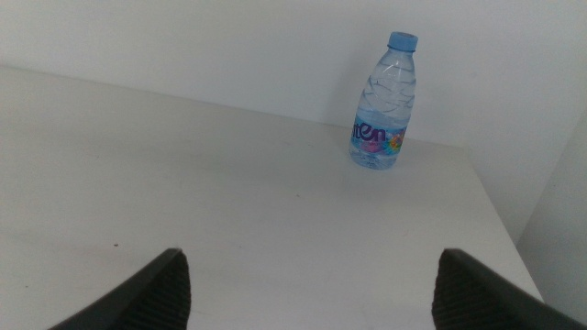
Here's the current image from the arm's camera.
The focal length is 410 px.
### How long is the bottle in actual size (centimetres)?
16.8 centimeters.

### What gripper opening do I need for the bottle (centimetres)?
6.3 centimeters.

